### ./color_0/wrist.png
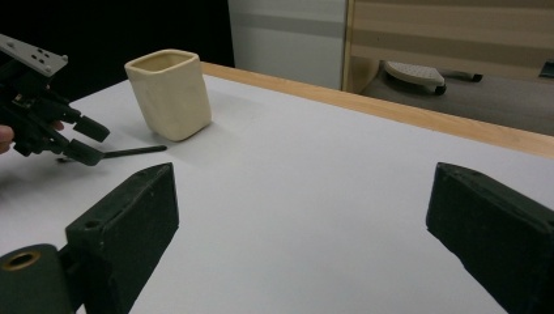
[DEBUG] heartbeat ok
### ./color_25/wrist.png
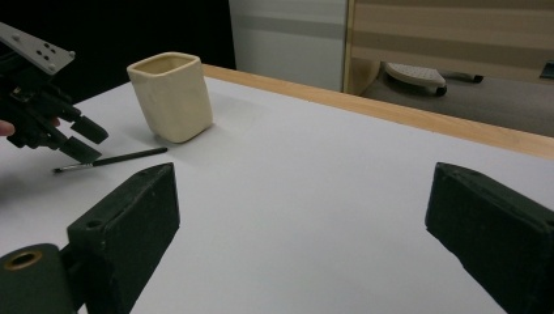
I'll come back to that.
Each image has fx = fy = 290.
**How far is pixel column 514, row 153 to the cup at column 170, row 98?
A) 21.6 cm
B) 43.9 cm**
B) 43.9 cm

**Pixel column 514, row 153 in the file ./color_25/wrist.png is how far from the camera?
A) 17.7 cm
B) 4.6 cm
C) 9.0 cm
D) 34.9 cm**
D) 34.9 cm

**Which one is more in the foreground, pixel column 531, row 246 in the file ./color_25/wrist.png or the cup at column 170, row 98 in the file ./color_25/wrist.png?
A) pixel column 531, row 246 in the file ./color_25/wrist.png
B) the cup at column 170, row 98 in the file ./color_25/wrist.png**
A) pixel column 531, row 246 in the file ./color_25/wrist.png

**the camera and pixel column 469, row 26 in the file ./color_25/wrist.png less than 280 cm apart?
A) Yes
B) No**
A) Yes

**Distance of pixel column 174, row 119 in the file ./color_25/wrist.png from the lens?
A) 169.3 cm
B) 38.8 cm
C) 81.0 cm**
B) 38.8 cm

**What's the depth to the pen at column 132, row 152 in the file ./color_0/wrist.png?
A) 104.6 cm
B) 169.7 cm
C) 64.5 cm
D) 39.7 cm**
D) 39.7 cm

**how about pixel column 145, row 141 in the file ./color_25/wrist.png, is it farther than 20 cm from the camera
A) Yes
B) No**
A) Yes

